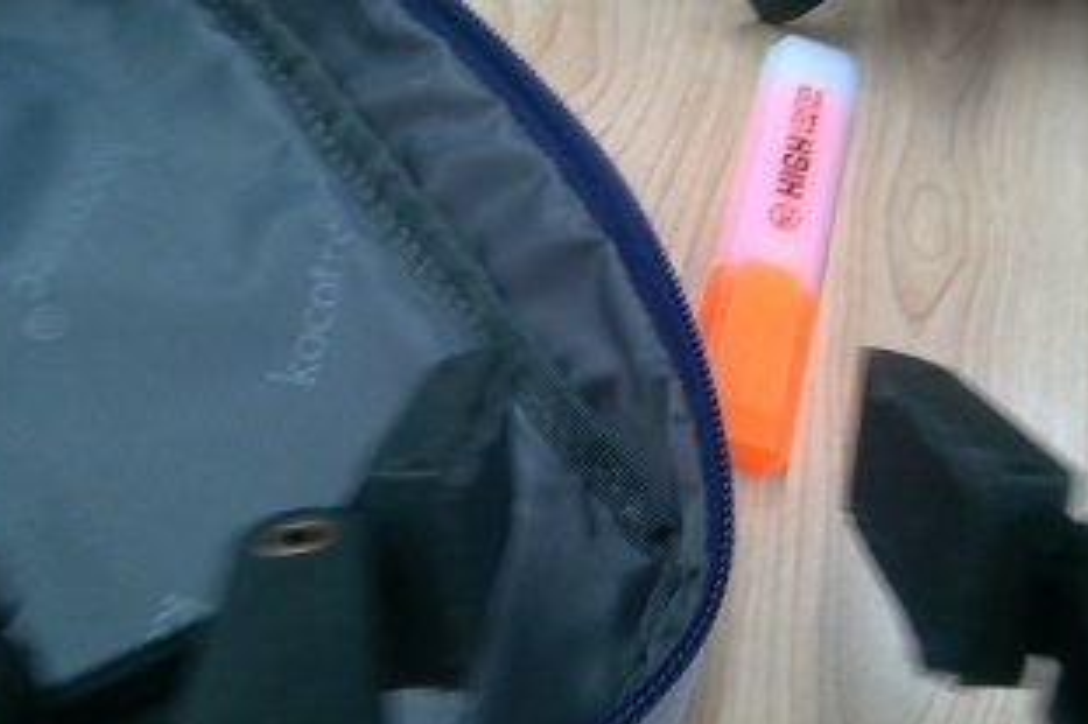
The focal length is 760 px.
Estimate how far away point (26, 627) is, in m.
0.118
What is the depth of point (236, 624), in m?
0.063
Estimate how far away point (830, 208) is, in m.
0.177
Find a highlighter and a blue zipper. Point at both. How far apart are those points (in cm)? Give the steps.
Highlighter: at (764, 285), depth ≈ 16.0 cm
Blue zipper: at (592, 176), depth ≈ 13.9 cm
Gap across the image ≈ 3.8 cm
Depth gap = 16.0 − 13.9 = 2.1 cm
Straight-line distance = √(gap across the image² + depth gap²) = √(3.8² + 2.1²) = 4.3 cm
